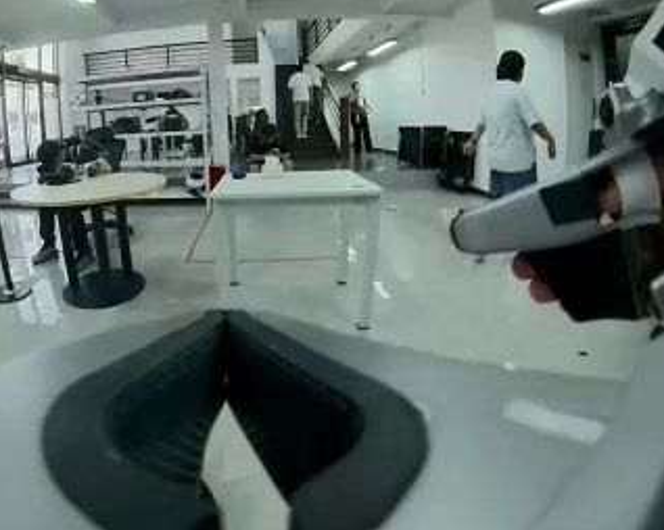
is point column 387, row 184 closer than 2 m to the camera No.
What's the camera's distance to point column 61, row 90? Roughly 3.27 m from the viewpoint.
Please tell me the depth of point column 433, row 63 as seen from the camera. About 4.63 m.
